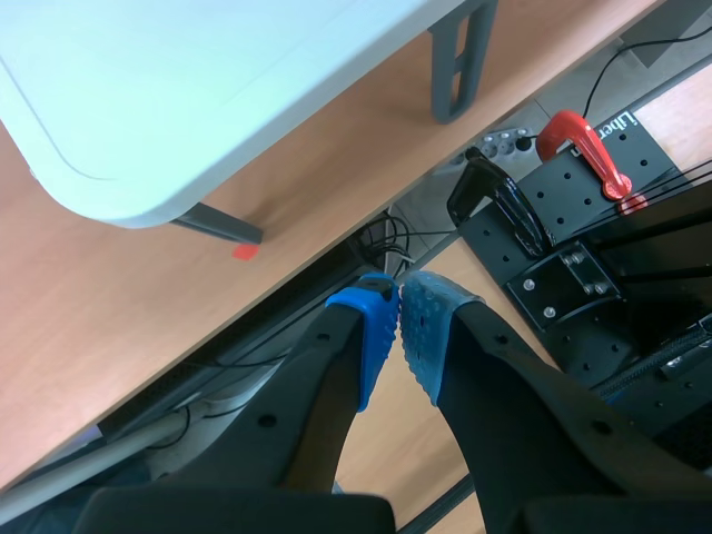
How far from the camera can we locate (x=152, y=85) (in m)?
0.25

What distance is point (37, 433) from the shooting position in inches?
18.85

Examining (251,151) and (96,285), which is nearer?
(251,151)

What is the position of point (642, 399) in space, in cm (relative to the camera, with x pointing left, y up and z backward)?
(-25.2, -11.1, -38.6)

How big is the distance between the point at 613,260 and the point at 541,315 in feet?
0.29

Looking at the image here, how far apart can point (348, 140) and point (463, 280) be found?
183 mm

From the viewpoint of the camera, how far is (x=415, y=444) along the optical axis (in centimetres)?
41.5

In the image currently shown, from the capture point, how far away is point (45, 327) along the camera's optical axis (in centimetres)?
48.3

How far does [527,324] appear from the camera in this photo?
401 millimetres

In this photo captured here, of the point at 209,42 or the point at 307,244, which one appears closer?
the point at 209,42

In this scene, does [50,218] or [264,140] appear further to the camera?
[50,218]

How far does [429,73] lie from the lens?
0.44 m

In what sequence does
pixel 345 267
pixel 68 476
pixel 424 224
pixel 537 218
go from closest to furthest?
1. pixel 537 218
2. pixel 345 267
3. pixel 68 476
4. pixel 424 224

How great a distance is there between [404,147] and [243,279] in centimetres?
21.3

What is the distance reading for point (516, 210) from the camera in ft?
1.26

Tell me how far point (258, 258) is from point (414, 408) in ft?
0.71

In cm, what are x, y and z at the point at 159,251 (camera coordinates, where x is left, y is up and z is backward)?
(21.4, 2.5, -46.6)

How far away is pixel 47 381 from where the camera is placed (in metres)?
0.48

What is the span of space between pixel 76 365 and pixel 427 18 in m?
0.48

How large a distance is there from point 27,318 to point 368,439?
15.93 inches

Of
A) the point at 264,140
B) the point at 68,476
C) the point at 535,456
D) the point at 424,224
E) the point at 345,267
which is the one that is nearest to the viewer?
the point at 535,456

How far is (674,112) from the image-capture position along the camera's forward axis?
1.292 ft

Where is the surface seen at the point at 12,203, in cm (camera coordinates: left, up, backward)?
(39.8, 8.3, -49.6)
